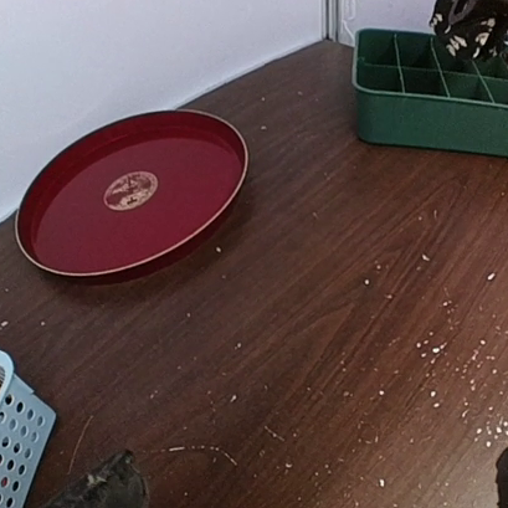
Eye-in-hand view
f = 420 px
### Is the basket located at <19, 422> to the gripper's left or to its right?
Left

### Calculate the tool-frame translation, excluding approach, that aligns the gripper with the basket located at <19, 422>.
Left by 22.6 cm / down by 12.5 cm

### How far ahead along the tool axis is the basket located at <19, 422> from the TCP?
10.5 cm

